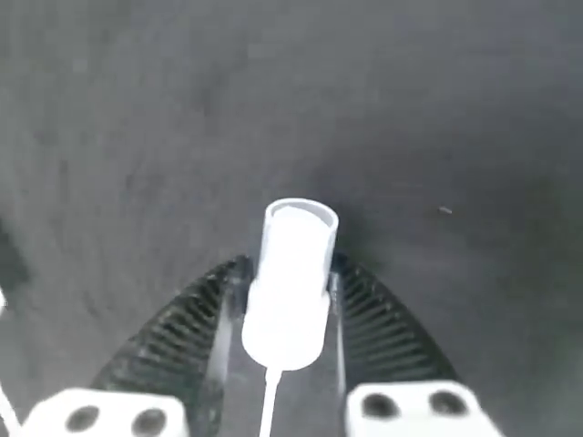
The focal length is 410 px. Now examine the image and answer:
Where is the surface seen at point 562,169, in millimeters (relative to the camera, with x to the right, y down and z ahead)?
(72, -13, 112)

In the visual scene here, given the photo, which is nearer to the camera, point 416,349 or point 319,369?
point 416,349

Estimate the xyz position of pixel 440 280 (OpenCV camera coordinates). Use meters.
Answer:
(0.045, 0.020, 0.132)

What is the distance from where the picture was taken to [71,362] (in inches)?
6.60

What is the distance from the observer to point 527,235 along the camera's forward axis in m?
0.12

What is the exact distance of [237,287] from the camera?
4.75 inches

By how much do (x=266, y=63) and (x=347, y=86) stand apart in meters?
0.02

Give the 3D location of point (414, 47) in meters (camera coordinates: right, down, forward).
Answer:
(0.028, -0.042, 0.100)

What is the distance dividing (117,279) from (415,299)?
10.3 centimetres

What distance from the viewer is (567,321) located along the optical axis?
13.8 centimetres

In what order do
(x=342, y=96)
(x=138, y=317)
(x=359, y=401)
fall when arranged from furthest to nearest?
(x=138, y=317) > (x=342, y=96) > (x=359, y=401)

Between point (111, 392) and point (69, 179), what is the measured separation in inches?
2.88

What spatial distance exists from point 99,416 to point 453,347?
0.393 feet

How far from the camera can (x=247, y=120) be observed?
4.46 inches

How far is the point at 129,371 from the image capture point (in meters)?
0.09

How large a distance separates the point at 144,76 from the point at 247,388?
0.12m

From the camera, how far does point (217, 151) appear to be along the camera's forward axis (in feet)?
0.39

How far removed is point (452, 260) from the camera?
12.8 cm

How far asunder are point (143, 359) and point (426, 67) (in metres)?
0.10

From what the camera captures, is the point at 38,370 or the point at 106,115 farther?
the point at 38,370

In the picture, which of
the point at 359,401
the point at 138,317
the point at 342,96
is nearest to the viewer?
the point at 359,401

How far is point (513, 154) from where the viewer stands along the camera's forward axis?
111 millimetres
